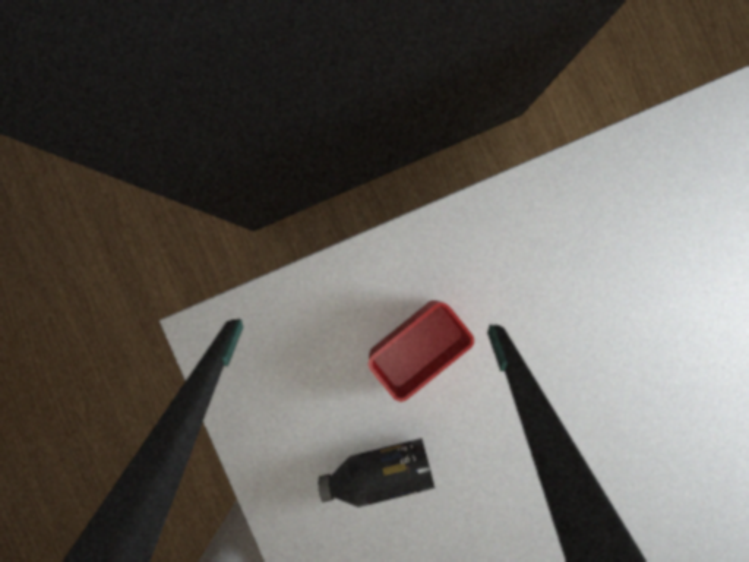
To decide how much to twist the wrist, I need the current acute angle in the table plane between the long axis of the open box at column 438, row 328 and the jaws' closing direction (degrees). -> around 40°
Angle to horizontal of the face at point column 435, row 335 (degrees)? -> around 0°
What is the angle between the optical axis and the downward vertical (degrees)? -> around 0°
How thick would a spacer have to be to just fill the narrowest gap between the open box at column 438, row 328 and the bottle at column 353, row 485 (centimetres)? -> around 6.0 cm
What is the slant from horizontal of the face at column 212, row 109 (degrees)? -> around 90°
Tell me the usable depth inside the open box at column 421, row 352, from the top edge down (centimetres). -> around 5.2 cm
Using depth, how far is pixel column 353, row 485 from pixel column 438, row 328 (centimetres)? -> around 21.2 cm
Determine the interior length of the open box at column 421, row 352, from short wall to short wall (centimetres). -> around 11.1 cm
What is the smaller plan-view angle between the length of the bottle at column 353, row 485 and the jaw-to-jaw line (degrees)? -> around 15°
